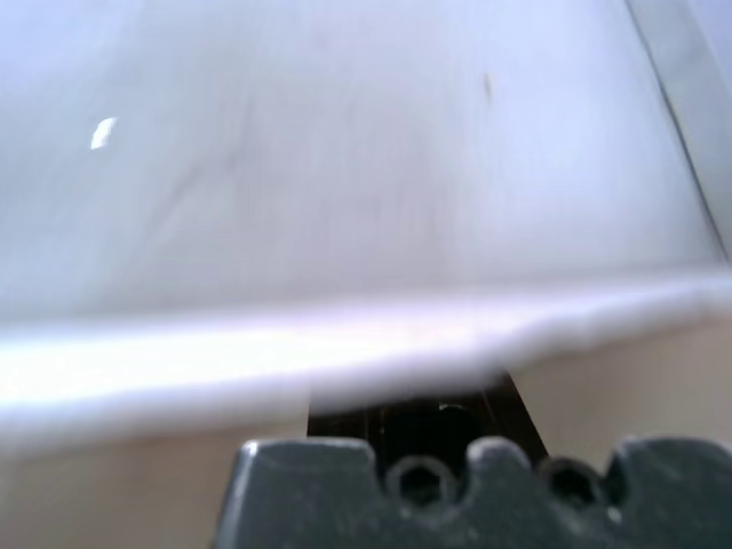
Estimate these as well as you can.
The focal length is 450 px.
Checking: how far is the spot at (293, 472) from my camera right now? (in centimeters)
4.7 cm
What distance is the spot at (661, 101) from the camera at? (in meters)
0.159 m
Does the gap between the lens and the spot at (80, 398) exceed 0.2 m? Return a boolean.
False
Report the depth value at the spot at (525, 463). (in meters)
0.050 m
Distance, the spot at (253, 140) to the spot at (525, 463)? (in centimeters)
11.7 cm
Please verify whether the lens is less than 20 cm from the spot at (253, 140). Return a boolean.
True
